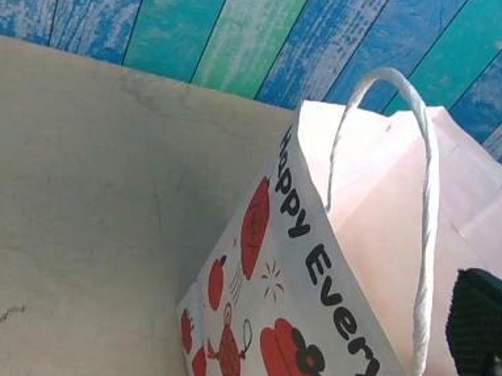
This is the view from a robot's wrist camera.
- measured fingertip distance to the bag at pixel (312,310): 153 mm.
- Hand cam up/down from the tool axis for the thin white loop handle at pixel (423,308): Down.
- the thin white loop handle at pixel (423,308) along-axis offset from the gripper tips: 55 mm.
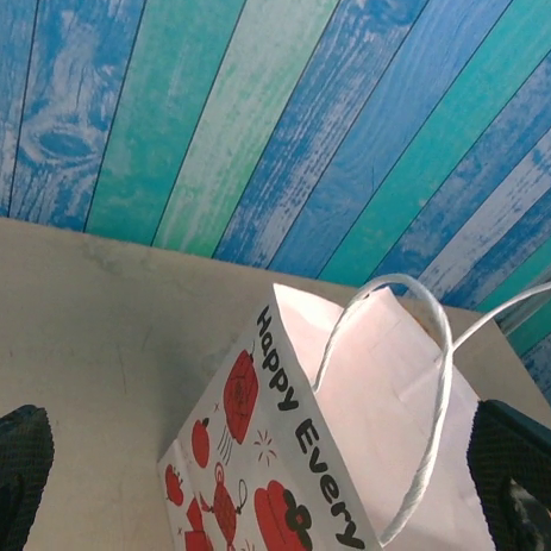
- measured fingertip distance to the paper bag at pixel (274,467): 187 mm.
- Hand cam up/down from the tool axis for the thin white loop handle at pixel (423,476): Down.
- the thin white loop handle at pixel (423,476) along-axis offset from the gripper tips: 36 mm.
